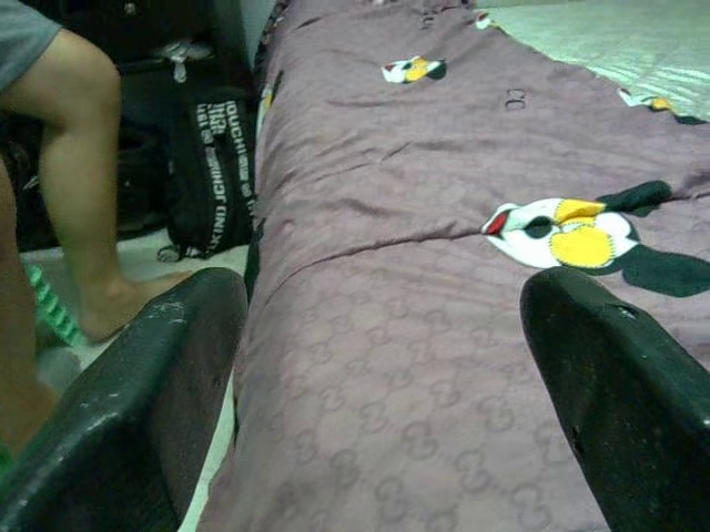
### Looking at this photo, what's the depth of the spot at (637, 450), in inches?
~2.5 inches.

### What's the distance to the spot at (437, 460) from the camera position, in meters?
~0.176 meters.

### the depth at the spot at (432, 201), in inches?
~14.0 inches.

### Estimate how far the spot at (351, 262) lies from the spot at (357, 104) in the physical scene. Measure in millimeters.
~340 millimeters.

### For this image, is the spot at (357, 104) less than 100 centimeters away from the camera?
Yes.

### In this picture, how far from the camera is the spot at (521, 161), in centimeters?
~39.6 centimeters.

